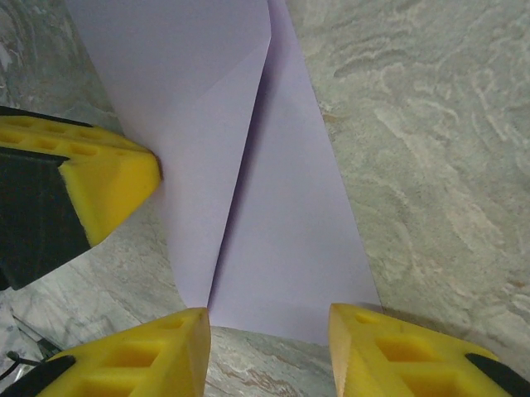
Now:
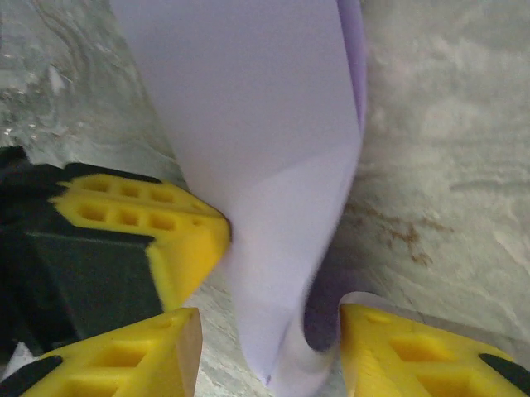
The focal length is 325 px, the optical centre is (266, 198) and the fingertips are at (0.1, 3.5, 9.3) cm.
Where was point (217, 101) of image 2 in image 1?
[140, 39]
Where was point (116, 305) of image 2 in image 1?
[35, 232]
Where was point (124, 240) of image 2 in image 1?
[35, 157]
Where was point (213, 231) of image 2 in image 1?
[139, 162]
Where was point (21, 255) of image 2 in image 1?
out of view
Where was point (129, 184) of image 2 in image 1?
[56, 124]
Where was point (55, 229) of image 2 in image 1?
out of view
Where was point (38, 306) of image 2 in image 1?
out of view
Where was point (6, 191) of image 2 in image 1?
out of view
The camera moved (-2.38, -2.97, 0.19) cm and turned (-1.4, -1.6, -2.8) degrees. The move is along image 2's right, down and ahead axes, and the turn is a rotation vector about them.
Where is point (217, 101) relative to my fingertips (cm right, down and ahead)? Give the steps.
Match in image 1: (140, 39)
Lens distortion: small
Without the rotation = (140, 39) rotated by (1.4, 1.6, 2.8) degrees = (157, 25)
Shift in y = 25 − 101 = -76 px
Pixels from centre = 25 − 198 = -173 px
Depth = (focal length × move down − pixels from centre × move ahead) ÷ shift = (325 × (-2.97) − (-173) × 0.19) ÷ (-76) = (-965.25 − (-32.87)) ÷ (-76) = -932.38 ÷ (-76) = 12.3 cm
Right of the camera = (x − centre x) × depth ÷ focal length = (217 − 266) × 12.3 ÷ 325 = -1.9 cm
Down from the camera = (y − centre y) × depth ÷ focal length = (101 − 198) × 12.3 ÷ 325 = -3.7 cm
From the fingertips = (right, down, depth) − fingertips = (-1.9, -3.7, 12.3) − (0.1, 3.5, 9.3) = (-2.0, -7.2, 3.0) cm
Between the fingers? no
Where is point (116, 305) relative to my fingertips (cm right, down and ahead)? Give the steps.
Match in image 1: (35, 232)
Lens distortion: small
Without the rotation = (35, 232) rotated by (1.4, 1.6, 2.8) degrees = (48, 213)
Shift in y = 213 − 305 = -92 px
Pixels from centre = 213 − 198 = 15 px
Depth = (focal length × move down − pixels from centre × move ahead) ÷ shift = (325 × (-2.97) − 15 × 0.19) ÷ (-92) = (-965.25 − 2.85) ÷ (-92) = -968.1 ÷ (-92) = 10.5 cm
Right of the camera = (x − centre x) × depth ÷ focal length = (116 − 266) × 10.5 ÷ 325 = -4.8 cm
Down from the camera = (y − centre y) × depth ÷ focal length = (305 − 198) × 10.5 ÷ 325 = 3.5 cm
From the fingertips = (right, down, depth) − fingertips = (-4.8, 3.5, 10.5) − (0.1, 3.5, 9.3) = (-4.9, 0.0, 1.2) cm
Between the fingers? no
